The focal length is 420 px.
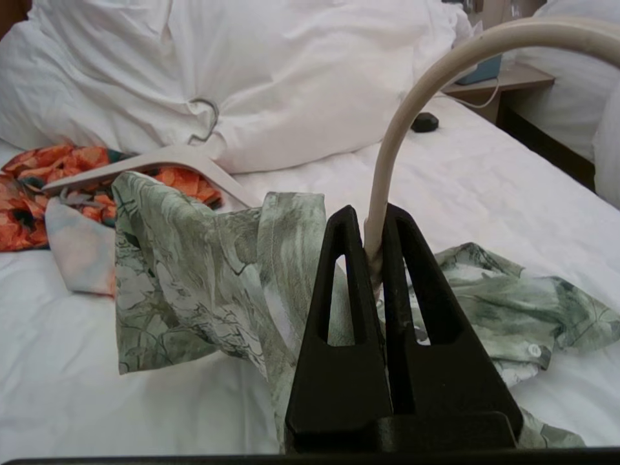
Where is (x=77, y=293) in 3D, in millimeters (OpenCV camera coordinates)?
(-303, 80, 557)

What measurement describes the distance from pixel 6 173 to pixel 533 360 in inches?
35.23

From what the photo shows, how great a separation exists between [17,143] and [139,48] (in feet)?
1.360

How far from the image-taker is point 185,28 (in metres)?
0.736

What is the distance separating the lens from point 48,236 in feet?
2.078

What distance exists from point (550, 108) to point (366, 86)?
73.6 cm

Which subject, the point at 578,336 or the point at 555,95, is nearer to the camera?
the point at 578,336

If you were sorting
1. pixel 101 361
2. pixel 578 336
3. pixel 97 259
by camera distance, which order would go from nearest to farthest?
pixel 578 336 → pixel 101 361 → pixel 97 259

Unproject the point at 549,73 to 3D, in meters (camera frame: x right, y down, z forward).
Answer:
(0.696, -0.462, 1.177)

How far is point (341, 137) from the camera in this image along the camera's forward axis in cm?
78.1

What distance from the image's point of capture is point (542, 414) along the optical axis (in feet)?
1.152

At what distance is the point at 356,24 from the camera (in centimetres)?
79.4

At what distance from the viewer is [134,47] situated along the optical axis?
29.85 inches

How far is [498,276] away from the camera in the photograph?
1.367ft

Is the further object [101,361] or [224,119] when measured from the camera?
[224,119]

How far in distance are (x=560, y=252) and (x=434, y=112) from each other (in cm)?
51.5

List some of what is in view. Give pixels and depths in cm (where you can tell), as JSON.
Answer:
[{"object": "bedside table", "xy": [506, 80], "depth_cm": 122.6}, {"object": "orange-red floral garment", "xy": [15, 187], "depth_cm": 71.4}, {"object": "thick white hanger", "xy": [138, 165]}]

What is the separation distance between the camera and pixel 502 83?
121.1cm
